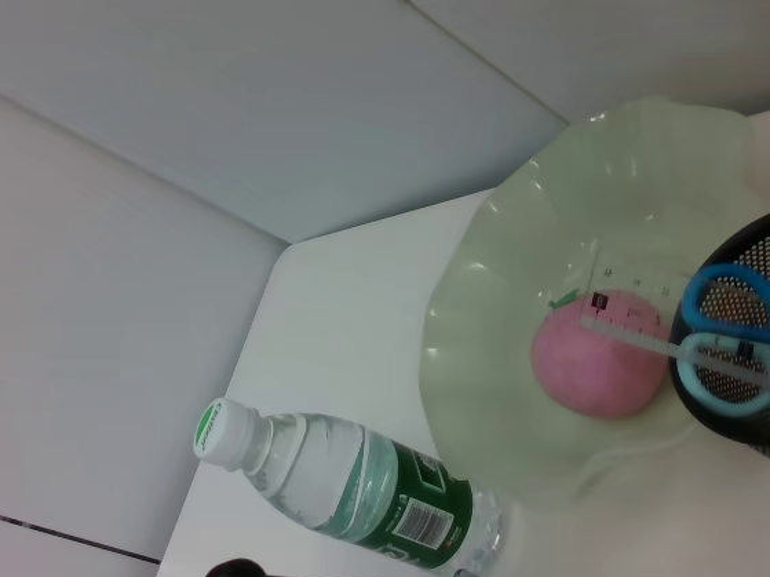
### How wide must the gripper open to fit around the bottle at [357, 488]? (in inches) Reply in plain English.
For the bottle at [357, 488], the width is 2.2 inches.

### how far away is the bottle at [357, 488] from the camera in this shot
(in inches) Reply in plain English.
The depth of the bottle at [357, 488] is 16.4 inches.

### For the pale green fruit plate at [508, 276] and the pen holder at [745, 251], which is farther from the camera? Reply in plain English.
Checking the pale green fruit plate at [508, 276] against the pen holder at [745, 251], the farther from the camera turns out to be the pale green fruit plate.

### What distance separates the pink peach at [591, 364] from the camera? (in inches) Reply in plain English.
The camera sees the pink peach at [591, 364] at a depth of 15.4 inches.

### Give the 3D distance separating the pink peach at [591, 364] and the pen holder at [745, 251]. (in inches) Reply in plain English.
Between the pink peach at [591, 364] and the pen holder at [745, 251], the distance is 4.5 inches.

